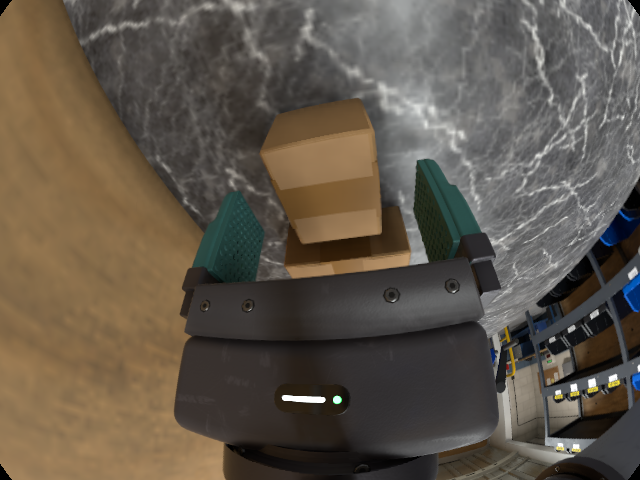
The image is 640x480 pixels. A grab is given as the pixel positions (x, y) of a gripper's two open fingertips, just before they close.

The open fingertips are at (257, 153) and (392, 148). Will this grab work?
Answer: Yes

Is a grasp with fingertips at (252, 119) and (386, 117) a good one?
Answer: Yes

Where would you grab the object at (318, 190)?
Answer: [[272, 190], [395, 170]]

